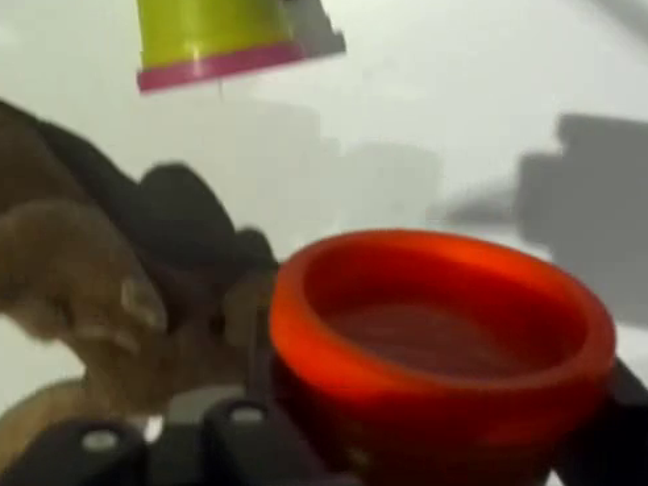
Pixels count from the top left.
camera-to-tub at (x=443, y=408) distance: 129 mm.
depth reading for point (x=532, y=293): 167 mm.
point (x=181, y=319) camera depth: 289 mm.
